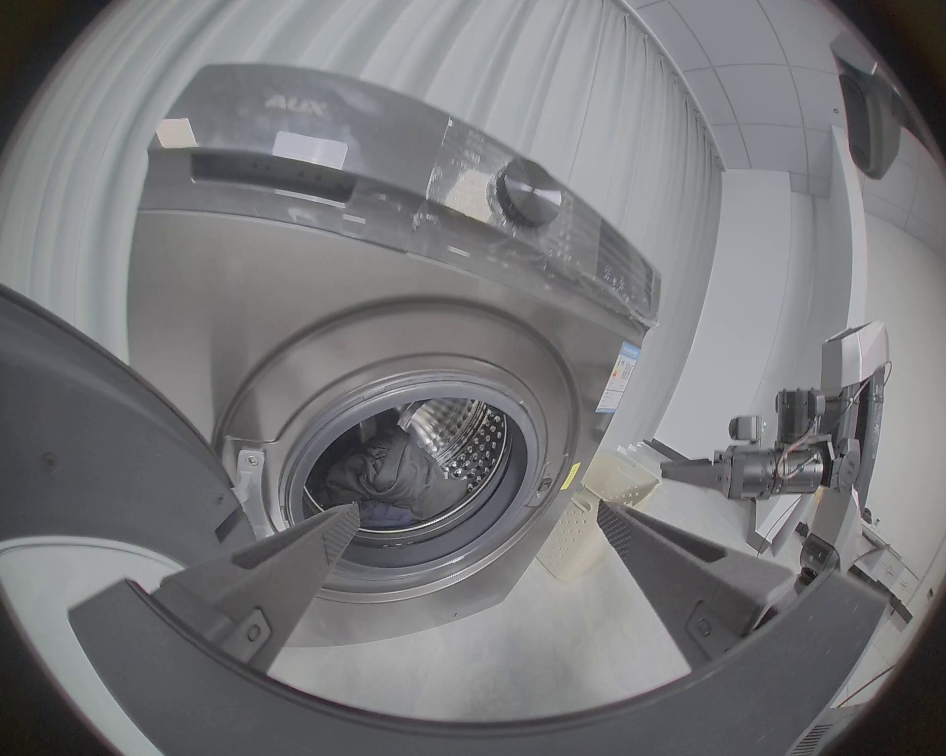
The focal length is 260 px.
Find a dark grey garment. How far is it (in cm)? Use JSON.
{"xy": [389, 471], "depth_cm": 40.9}
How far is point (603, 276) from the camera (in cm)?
25.0
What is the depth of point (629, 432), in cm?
174.0
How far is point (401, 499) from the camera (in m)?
0.416
